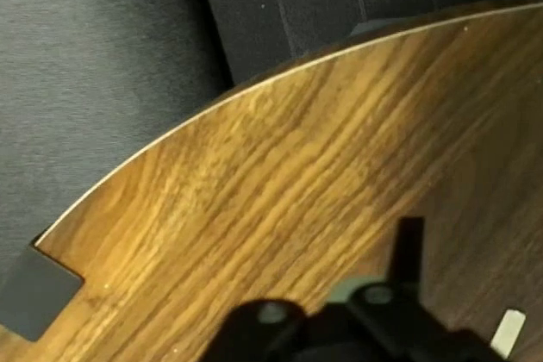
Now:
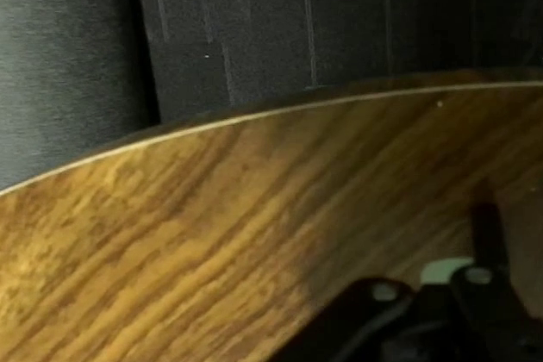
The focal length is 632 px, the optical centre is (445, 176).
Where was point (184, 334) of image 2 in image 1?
[311, 209]
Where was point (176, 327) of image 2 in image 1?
[306, 204]
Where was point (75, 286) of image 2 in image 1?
[237, 182]
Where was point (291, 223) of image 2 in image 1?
[374, 124]
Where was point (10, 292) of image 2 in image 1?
[196, 191]
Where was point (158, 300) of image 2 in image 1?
[292, 187]
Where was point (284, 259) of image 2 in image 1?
[372, 150]
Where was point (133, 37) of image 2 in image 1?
out of view
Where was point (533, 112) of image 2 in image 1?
[531, 26]
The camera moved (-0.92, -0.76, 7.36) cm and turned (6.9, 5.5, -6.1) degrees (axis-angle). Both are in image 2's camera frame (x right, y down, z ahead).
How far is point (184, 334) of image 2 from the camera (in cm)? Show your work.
In image 1: (311, 209)
Lens distortion: small
With the camera's turn undone = (311, 209) rotated by (-6.9, -5.5, 6.1) degrees = (237, 270)
Disparity in y = 270 − 334 = -64 px
Pixels from centre = 270 − 176 = 94 px
Depth = (focal length × move down − pixels from centre × move ahead) ÷ disparity = (632 × (-0.76) − 94 × 7.36) ÷ (-64) = (-480.32 − 691.84) ÷ (-64) = -1172.16 ÷ (-64) = 18.3 cm
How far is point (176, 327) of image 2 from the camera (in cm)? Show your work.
In image 1: (306, 204)
Lens distortion: small
With the camera's turn undone = (306, 204) rotated by (-6.9, -5.5, 6.1) degrees = (232, 264)
Disparity in y = 264 − 327 = -63 px
Pixels from centre = 264 − 176 = 88 px
Depth = (focal length × move down − pixels from centre × move ahead) ÷ disparity = (632 × (-0.76) − 88 × 7.36) ÷ (-63) = (-480.32 − 647.68) ÷ (-63) = -1128 ÷ (-63) = 17.9 cm
